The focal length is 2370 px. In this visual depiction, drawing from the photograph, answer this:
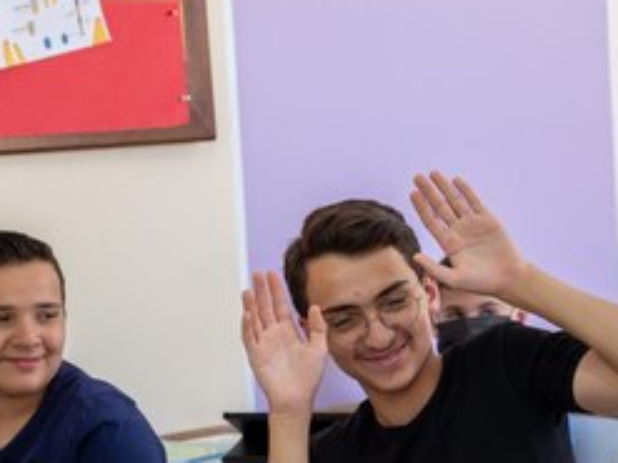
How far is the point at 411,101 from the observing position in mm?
5066

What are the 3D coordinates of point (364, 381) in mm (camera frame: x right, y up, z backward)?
(73, -199, -3146)

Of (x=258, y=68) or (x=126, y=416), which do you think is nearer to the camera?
(x=126, y=416)

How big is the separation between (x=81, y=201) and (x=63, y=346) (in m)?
0.39

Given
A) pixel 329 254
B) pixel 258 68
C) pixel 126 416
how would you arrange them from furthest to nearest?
pixel 258 68, pixel 126 416, pixel 329 254

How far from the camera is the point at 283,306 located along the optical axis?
3.27 metres

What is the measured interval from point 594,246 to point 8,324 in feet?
6.05

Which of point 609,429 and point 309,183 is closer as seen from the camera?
point 609,429

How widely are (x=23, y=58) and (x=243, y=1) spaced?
59 cm

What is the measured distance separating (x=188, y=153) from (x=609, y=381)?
1.80m

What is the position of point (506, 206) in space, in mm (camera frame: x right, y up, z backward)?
(436, 55, -5226)

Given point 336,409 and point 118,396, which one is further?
point 336,409

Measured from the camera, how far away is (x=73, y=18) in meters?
4.42

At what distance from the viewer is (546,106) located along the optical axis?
17.4 ft

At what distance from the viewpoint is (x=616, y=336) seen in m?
2.99

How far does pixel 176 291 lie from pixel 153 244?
0.11 meters

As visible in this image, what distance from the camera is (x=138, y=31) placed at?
454 centimetres

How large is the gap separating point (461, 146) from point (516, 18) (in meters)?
0.34

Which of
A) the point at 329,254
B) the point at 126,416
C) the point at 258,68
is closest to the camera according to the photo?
the point at 329,254

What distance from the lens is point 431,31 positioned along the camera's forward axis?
511 centimetres

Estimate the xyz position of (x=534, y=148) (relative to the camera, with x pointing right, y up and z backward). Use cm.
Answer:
(50, 18, -529)

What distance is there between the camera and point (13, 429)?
3.95 metres

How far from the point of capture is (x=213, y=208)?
185 inches
